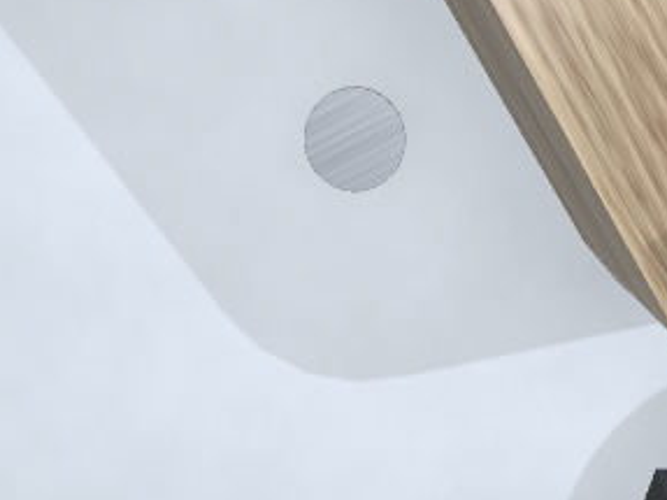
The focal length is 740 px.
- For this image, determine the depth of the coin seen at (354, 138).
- Estimated at 18.5cm.
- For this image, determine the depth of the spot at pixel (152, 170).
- Estimated at 19.2cm.
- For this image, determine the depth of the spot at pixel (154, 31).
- Estimated at 18.4cm.
